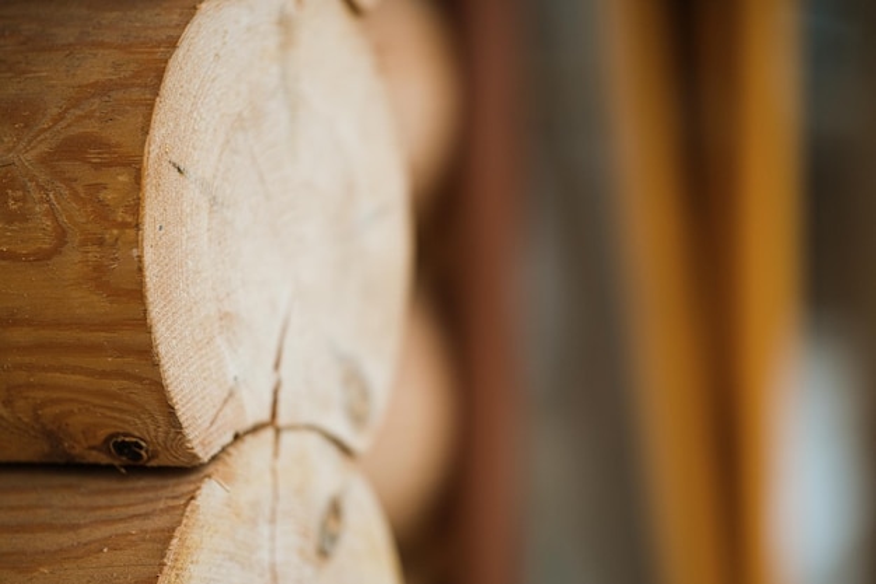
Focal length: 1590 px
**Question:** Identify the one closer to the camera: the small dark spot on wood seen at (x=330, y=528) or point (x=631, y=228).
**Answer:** The small dark spot on wood seen at (x=330, y=528)

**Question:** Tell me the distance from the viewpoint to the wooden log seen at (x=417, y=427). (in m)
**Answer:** 1.230m

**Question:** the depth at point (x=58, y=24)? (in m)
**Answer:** 0.684m

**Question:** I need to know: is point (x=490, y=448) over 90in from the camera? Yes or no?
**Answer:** No

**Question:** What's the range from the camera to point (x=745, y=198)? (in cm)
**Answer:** 165.0cm

